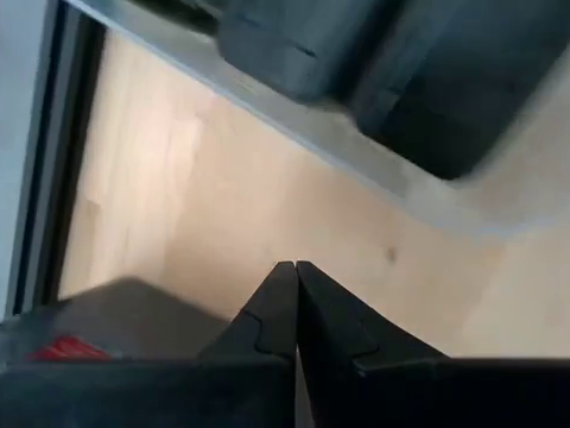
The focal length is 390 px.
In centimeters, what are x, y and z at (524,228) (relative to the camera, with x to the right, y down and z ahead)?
(9.4, 0.6, 15.8)

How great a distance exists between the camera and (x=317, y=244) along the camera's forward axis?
17.8cm

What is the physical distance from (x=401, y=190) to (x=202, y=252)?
9.9cm

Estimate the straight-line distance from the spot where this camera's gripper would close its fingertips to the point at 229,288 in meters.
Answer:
0.090

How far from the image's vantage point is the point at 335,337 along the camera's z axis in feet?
0.220

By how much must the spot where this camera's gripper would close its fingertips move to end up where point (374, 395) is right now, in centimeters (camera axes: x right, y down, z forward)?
(1.0, 0.4, -5.8)

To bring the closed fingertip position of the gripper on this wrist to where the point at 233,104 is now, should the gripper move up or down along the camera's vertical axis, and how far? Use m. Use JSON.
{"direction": "up", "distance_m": 0.067}

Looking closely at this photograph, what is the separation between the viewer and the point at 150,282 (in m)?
0.203

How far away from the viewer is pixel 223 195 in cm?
18.4

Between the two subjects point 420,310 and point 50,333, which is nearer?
point 50,333

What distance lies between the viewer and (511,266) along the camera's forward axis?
6.37 inches

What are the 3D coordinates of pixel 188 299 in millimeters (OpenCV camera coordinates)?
(-51, 45, 200)

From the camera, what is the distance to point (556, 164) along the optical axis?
5.96 inches

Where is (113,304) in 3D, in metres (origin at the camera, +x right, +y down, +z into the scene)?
(-0.083, 0.044, 0.180)

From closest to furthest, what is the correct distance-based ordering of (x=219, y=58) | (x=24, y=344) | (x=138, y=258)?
(x=24, y=344)
(x=219, y=58)
(x=138, y=258)

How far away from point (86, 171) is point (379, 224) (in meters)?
0.152

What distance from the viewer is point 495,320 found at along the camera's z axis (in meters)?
0.167

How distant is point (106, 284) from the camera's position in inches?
7.72

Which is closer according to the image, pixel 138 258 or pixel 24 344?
pixel 24 344

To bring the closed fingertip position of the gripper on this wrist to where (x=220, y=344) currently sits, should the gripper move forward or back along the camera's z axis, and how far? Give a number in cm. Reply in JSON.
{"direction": "back", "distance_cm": 4.8}

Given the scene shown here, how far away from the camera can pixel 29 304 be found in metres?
0.210

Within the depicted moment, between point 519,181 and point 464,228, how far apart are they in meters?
0.027

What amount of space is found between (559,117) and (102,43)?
198 mm

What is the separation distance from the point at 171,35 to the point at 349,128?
0.092m

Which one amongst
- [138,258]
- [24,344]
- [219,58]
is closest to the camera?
[24,344]

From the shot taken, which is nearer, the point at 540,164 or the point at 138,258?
the point at 540,164

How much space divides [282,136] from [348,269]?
0.220 ft
